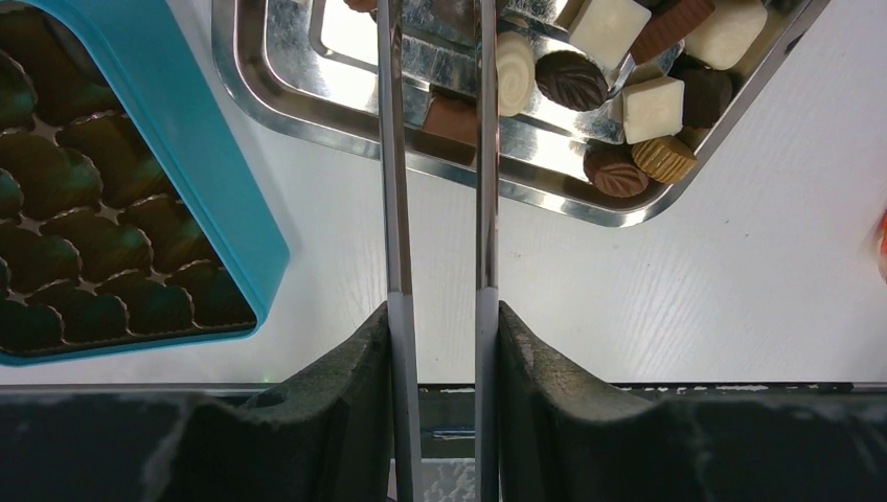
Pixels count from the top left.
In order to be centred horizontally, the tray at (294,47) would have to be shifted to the right.
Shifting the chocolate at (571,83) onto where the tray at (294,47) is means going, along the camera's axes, 134 millimetres left, 18 millimetres up and 2 millimetres forward.
